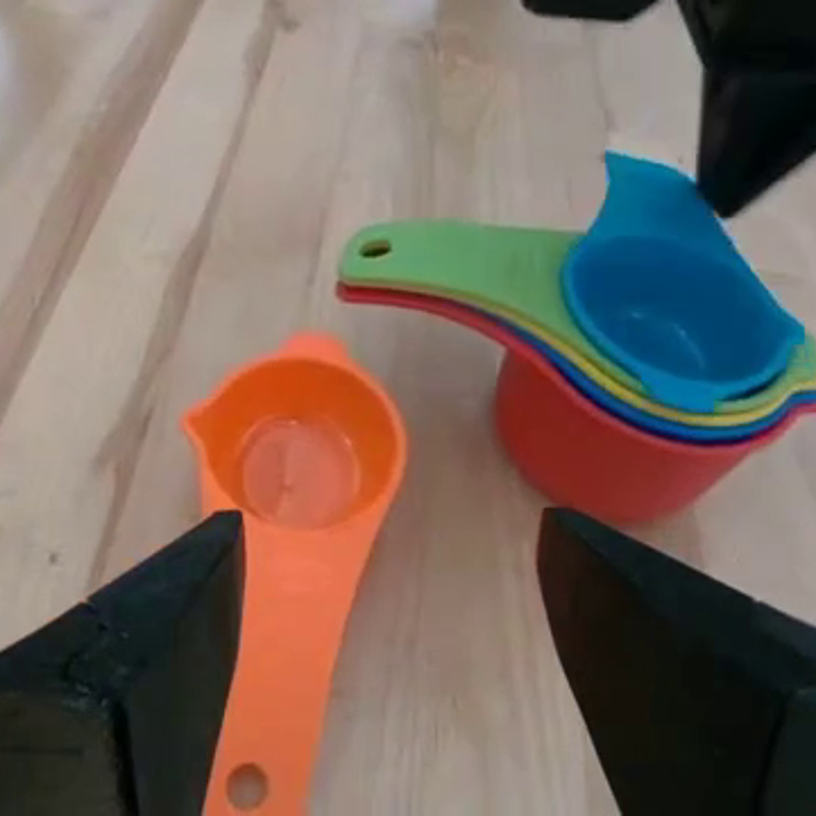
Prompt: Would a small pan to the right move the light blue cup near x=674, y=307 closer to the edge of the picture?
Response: no

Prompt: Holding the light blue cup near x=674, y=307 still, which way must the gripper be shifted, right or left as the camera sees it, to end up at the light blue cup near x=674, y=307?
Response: right

